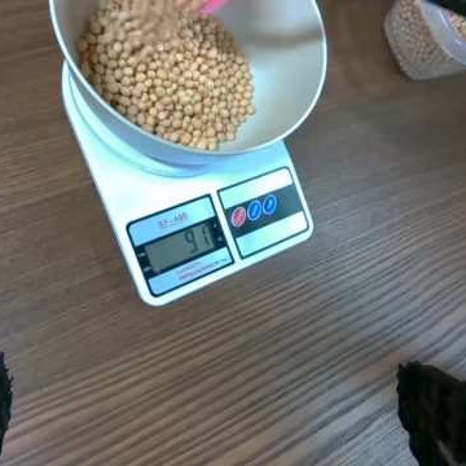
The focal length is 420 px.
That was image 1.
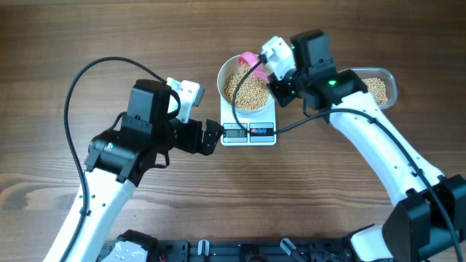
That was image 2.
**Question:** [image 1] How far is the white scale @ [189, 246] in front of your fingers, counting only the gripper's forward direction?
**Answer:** 7.8 in

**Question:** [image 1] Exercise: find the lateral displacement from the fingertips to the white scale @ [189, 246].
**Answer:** Left by 0.7 in

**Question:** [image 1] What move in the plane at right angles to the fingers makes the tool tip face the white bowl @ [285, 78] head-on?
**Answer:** Right by 2.0 in and up by 1.6 in

